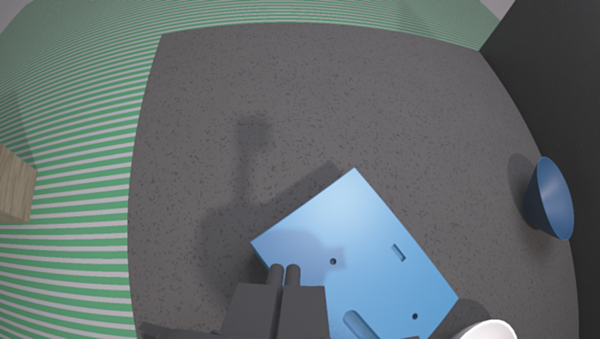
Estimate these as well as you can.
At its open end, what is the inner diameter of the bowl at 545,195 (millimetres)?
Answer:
approximately 133 millimetres
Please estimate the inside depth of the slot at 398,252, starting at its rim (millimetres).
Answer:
approximately 4 millimetres
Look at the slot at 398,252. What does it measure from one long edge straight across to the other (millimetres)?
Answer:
approximately 5 millimetres
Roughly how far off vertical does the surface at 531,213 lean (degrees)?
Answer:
approximately 37°
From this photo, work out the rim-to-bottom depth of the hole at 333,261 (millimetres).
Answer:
approximately 5 millimetres
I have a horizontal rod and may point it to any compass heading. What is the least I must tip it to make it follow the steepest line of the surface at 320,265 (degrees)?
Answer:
approximately 0°
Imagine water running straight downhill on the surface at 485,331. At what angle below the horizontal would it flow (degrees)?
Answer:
approximately 54°
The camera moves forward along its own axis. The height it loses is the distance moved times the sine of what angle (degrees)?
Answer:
approximately 64°
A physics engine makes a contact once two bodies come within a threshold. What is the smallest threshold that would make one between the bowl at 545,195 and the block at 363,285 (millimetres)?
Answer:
approximately 211 millimetres
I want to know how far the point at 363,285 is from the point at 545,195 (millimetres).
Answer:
approximately 399 millimetres
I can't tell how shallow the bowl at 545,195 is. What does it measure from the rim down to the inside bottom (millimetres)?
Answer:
approximately 55 millimetres
